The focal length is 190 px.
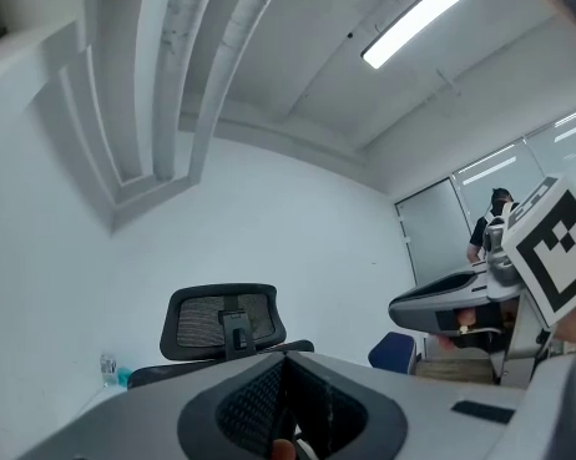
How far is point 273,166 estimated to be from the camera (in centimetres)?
167.7

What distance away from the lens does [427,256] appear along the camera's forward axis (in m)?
2.149

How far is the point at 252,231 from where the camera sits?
4.325 ft

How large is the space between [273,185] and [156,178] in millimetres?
901

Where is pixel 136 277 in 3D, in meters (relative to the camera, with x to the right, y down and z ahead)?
(-0.838, 0.243, 0.839)

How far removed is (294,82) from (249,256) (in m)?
1.857

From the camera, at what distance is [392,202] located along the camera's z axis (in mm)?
2621

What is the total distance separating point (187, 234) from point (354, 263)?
144.9 cm

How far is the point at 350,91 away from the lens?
2080mm

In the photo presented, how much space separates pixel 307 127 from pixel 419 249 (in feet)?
7.232

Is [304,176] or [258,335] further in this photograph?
[304,176]

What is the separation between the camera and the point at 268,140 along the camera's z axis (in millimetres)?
1971

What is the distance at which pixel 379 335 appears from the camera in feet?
5.131

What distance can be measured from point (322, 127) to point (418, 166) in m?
1.437

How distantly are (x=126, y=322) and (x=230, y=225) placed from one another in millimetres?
863

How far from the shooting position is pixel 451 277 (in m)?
0.169

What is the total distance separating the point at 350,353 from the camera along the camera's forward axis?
4.369 ft

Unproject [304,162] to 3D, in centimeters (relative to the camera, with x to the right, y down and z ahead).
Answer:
(17.6, -70.0, 192.2)

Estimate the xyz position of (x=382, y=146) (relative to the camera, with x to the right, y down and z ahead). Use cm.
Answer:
(148.5, -134.8, 275.8)

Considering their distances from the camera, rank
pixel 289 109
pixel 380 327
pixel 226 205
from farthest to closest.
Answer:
pixel 289 109, pixel 380 327, pixel 226 205

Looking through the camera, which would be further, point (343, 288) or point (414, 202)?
point (414, 202)

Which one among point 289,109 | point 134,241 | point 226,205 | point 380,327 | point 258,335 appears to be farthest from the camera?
point 289,109

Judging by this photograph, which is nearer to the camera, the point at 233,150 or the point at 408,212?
the point at 233,150
